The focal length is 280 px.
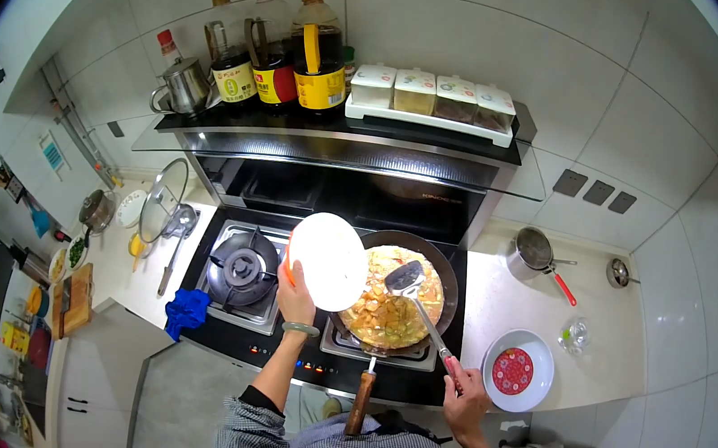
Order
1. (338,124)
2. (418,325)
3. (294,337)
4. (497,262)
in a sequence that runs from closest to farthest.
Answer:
(294,337) < (338,124) < (418,325) < (497,262)

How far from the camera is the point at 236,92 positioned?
1.570 feet

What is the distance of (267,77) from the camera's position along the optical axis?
0.44 meters

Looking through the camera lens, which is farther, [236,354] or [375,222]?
[375,222]

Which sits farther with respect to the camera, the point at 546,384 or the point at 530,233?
the point at 530,233

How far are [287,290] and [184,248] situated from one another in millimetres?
616

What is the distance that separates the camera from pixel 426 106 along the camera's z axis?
0.44 metres

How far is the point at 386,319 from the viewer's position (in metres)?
0.63

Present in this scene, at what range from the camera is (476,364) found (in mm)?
640

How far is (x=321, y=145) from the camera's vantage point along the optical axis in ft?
1.92

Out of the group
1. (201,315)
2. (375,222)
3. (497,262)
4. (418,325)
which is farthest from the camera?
(375,222)

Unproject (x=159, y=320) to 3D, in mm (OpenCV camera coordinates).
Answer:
(-645, 303, 681)

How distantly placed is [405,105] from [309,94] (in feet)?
0.55

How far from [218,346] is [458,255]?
78.7cm

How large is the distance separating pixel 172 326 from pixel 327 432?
1.825ft

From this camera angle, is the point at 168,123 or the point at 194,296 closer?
the point at 168,123

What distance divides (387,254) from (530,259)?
0.47 metres

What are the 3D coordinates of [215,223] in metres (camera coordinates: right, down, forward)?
(-0.529, -0.005, 0.924)

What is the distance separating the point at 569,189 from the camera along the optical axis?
0.61 metres

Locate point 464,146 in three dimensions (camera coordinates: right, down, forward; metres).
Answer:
(0.194, -0.144, 0.471)

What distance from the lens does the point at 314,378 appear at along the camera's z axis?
2.074 feet

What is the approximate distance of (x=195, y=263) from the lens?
812 millimetres

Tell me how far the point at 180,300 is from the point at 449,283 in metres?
0.80
